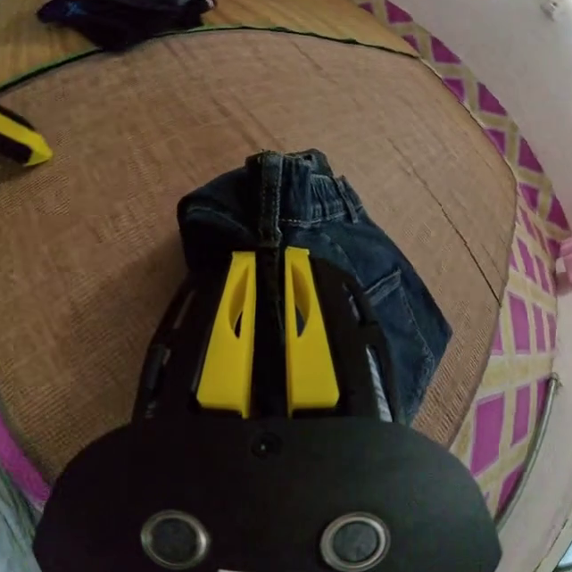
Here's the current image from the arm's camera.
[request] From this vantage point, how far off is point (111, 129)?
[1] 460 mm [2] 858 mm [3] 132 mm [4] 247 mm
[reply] 4
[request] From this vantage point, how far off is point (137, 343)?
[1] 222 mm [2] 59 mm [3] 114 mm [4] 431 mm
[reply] 1
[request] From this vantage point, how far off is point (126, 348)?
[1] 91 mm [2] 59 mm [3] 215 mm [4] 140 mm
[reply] 3
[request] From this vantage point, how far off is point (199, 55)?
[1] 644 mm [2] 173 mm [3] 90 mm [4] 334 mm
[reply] 4
